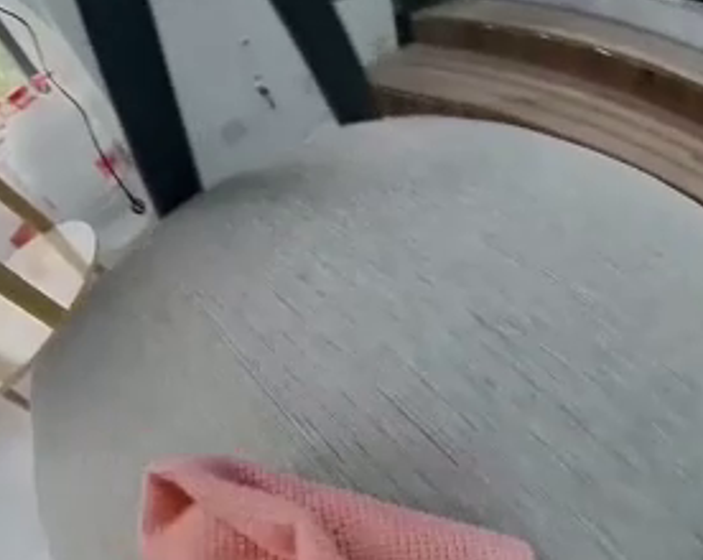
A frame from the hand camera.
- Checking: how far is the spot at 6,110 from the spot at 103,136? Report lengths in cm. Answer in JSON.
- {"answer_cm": 25.9}
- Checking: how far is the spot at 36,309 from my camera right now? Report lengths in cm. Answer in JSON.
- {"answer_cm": 42.3}
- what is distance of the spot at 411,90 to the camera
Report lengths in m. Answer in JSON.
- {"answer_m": 1.055}
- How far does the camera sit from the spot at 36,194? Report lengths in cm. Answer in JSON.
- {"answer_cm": 88.7}
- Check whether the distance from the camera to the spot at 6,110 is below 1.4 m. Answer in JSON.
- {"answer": true}
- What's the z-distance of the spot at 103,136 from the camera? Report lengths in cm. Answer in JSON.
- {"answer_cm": 92.9}
